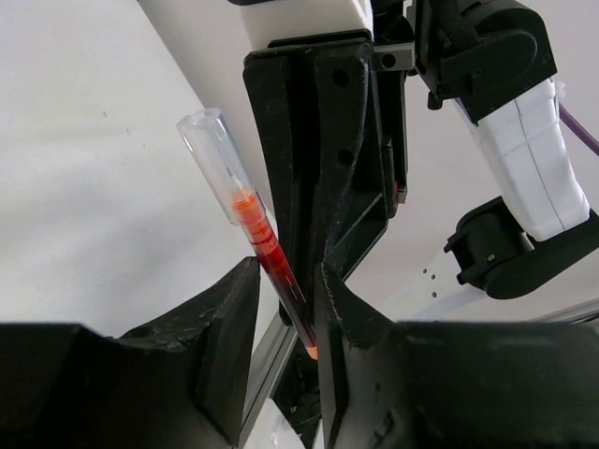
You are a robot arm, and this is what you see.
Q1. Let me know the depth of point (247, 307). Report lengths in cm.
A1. 12.4 centimetres.

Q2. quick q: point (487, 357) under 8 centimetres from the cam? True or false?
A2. True.

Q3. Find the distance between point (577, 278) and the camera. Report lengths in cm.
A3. 71.9 centimetres.

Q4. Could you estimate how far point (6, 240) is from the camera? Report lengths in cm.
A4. 32.3 centimetres.

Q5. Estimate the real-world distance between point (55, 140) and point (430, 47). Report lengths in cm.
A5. 40.6 centimetres.

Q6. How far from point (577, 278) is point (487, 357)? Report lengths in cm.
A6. 87.2 centimetres.

